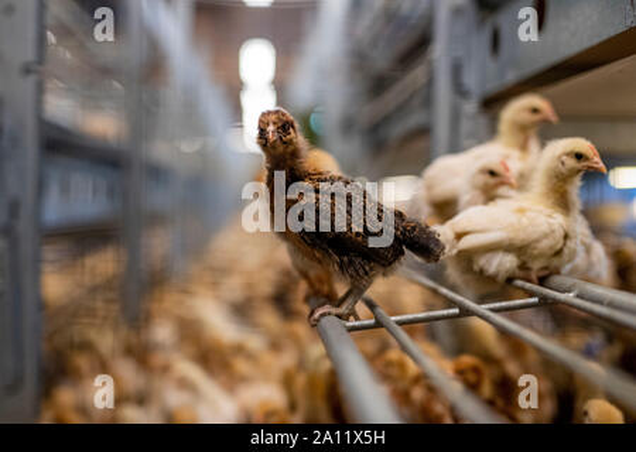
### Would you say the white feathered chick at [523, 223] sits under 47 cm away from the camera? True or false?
false

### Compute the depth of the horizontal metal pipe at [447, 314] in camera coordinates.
In this image, the depth of the horizontal metal pipe at [447, 314] is roughly 68.0 cm.

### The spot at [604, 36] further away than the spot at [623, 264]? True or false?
false

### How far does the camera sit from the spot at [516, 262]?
The spot at [516, 262] has a depth from the camera of 75.3 cm.

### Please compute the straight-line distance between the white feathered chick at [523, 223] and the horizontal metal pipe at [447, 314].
The distance separating the white feathered chick at [523, 223] and the horizontal metal pipe at [447, 314] is roughly 14.3 cm.

